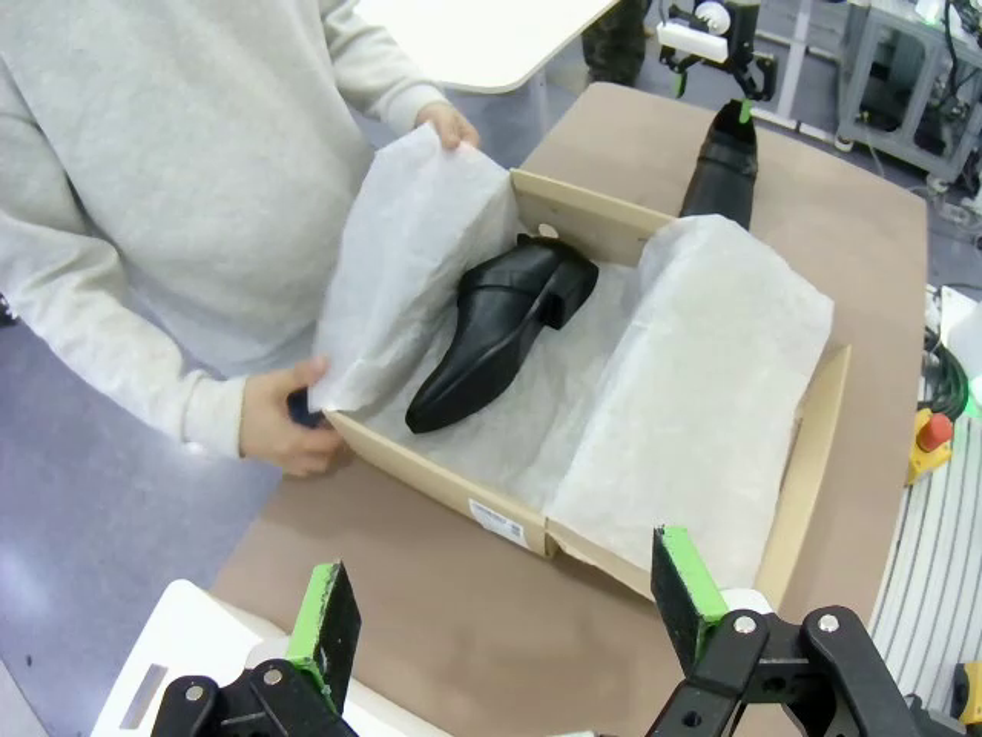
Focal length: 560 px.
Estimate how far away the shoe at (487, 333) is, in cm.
54.0
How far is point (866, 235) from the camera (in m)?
0.64
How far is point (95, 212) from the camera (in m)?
0.43
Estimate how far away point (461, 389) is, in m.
0.50
